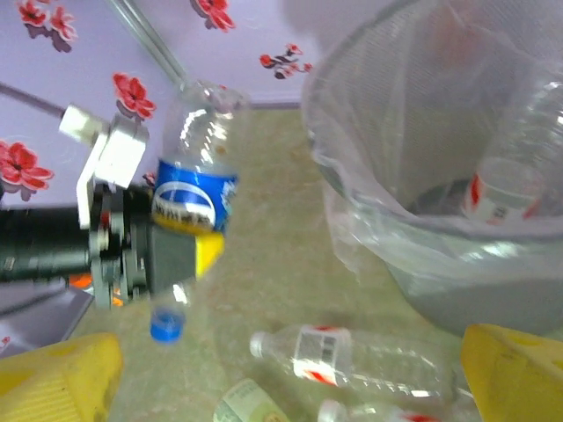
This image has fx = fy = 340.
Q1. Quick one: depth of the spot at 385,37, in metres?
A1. The camera is 0.308 m from the spot at 385,37.

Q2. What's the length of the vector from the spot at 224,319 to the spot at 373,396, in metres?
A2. About 0.239 m.

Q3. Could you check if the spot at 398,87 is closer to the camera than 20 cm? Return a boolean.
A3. False

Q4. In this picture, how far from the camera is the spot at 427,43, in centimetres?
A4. 31.7 cm, roughly.

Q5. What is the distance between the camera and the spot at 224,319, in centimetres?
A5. The camera is 52.3 cm from the spot at 224,319.

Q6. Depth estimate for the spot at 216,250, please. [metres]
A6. About 0.284 m from the camera.

